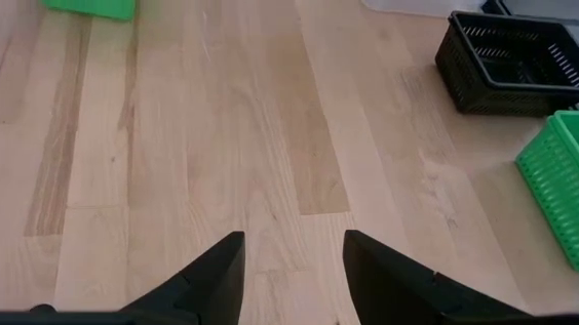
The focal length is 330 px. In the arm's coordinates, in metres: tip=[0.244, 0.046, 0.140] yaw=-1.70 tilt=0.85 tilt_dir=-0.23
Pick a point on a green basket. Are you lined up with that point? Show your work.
Green basket: at (552, 162)
Going straight down, the gripper lands at: (252, 309)
Gap right in the image ~ 0.281 m
Gap up in the image ~ 0.132 m
Image right, in the arm's axes = (cos(yaw), sin(yaw)) = (cos(-1.70), sin(-1.70)) = (-0.129, -0.992)
Image up, in the arm's axes = (-sin(yaw), cos(yaw)) = (0.992, -0.129)
Move = gap right * image right + gap up * image up = 0.281 * (-0.129, -0.992) + 0.132 * (0.992, -0.129) = (0.095, -0.296) m
Target = tip + move = (0.244, 0.046) + (0.095, -0.296) = (0.339, -0.250) m
Length of the move = sqrt(0.095**2 + (-0.296)**2) = 0.311 m
Lined up (within 0.02 m)? 0.311 >= 0.02, so no
